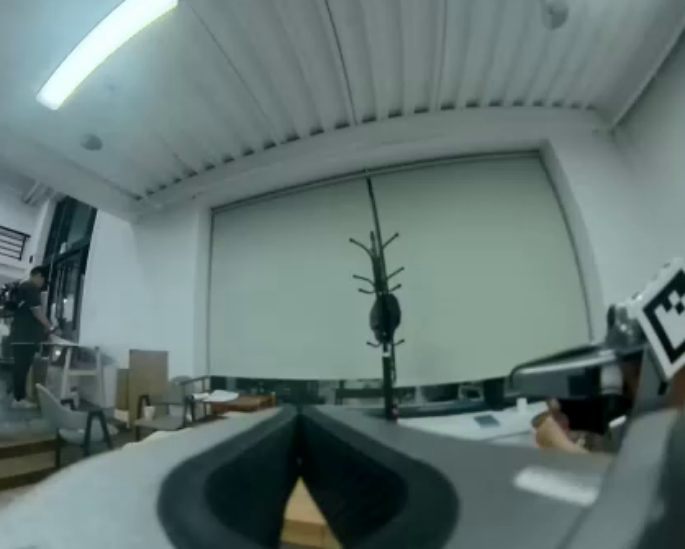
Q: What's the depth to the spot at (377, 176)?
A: 2222 millimetres
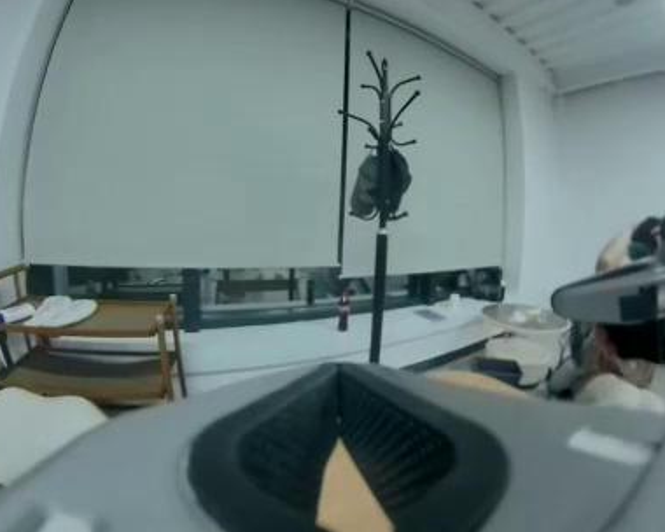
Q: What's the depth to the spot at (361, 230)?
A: 1553 millimetres
